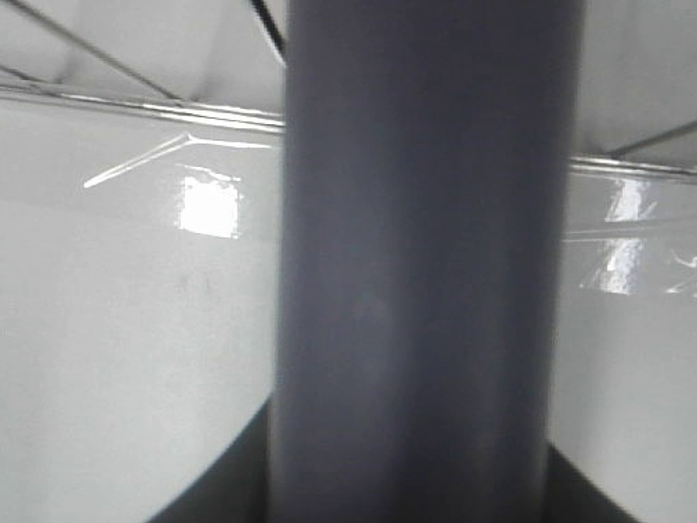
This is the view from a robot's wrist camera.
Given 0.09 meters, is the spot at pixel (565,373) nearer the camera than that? no
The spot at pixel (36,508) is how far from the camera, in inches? I'd estimate 8.1 inches.
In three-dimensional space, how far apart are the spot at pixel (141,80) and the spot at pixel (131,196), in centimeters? About 3.0 centimeters.
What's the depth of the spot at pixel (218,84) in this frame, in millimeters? That's 182 millimeters.
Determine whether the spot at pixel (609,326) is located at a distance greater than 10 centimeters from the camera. yes
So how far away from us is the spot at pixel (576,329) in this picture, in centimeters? Depth: 18.4 centimeters.
